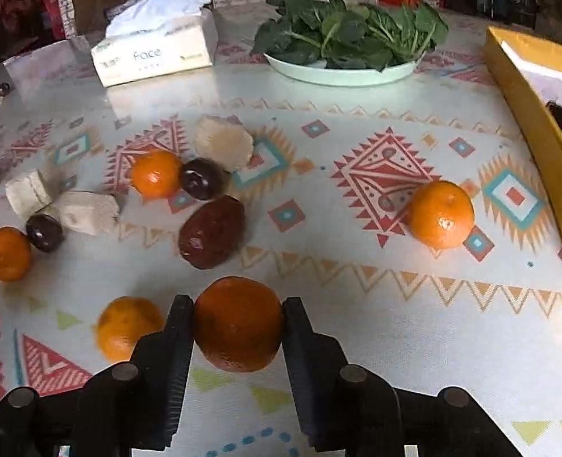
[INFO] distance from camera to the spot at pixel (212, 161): 22 cm.
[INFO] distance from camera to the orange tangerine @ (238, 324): 10 cm.
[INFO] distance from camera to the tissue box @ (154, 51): 33 cm.
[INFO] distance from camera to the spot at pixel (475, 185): 21 cm.
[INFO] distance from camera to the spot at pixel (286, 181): 22 cm.
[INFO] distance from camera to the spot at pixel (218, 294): 11 cm.
